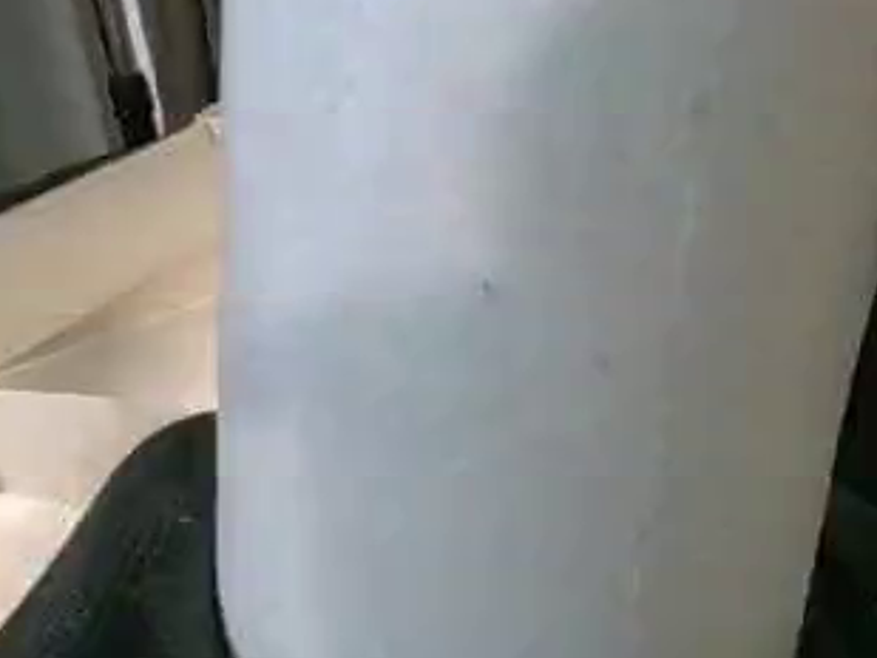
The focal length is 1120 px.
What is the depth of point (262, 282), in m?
0.07
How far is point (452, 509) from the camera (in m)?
0.06
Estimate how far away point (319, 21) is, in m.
0.06
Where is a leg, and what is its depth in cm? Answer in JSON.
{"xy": [554, 273], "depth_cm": 5.9}
